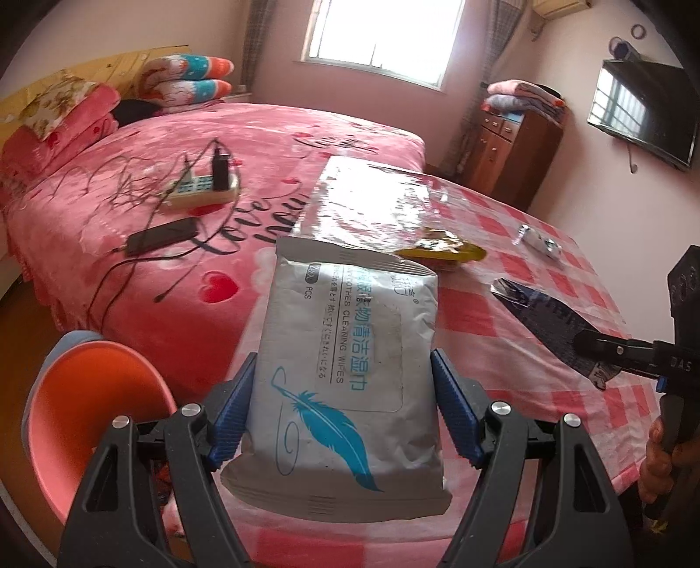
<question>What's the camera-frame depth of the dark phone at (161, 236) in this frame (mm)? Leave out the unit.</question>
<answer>373</answer>
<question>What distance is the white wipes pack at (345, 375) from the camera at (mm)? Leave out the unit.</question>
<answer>100</answer>
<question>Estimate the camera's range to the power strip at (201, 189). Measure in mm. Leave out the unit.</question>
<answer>468</answer>
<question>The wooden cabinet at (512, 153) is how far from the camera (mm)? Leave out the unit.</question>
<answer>1245</answer>
